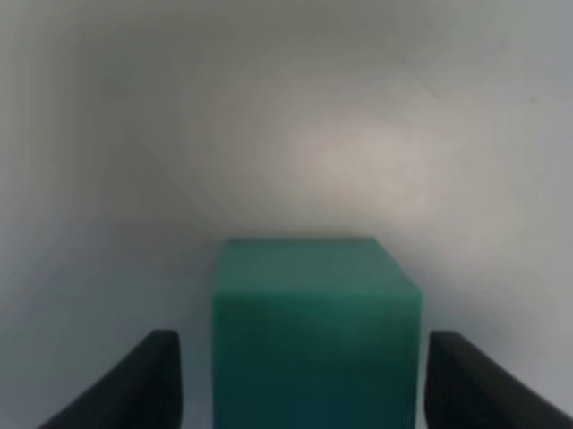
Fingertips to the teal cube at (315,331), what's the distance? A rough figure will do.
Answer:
18 millimetres
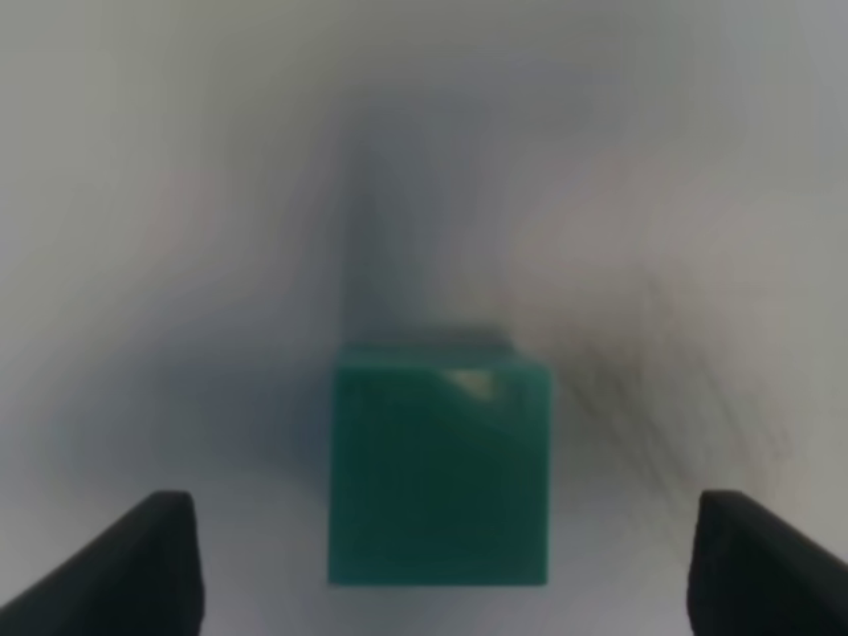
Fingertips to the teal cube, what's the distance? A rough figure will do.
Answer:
20 millimetres
